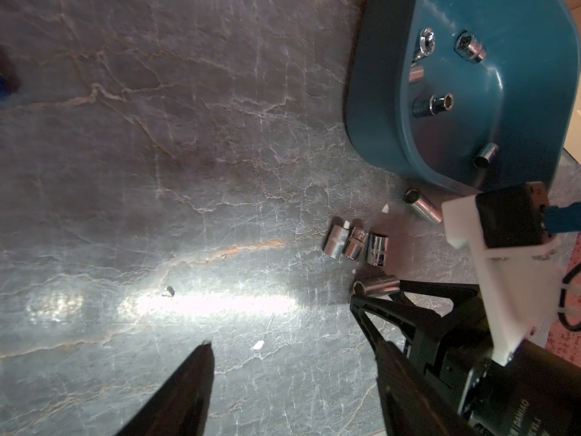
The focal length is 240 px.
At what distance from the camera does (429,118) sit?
0.777 ft

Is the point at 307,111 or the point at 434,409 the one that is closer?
the point at 434,409

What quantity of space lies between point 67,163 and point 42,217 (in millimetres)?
28

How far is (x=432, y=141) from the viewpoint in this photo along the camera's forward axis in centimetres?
24.4

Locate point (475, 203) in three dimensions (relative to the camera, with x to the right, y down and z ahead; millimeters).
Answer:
(108, -8, 140)

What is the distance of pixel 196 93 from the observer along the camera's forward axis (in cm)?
14.4

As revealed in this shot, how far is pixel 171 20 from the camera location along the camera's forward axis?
0.133m

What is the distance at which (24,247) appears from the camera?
12.1 cm

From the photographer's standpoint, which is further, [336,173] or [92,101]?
[336,173]

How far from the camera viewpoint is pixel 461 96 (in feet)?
0.832

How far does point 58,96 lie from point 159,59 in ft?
0.164

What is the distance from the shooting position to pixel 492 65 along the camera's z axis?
265 millimetres

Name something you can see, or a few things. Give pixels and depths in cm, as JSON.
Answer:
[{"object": "chrome socket", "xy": [378, 283], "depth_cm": 22.5}]

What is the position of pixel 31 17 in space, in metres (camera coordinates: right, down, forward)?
(-0.115, -0.084, 0.110)

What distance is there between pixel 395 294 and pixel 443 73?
20.8 centimetres

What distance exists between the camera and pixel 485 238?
13.7 centimetres

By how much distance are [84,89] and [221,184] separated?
0.257 ft

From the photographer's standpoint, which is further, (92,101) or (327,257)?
(327,257)
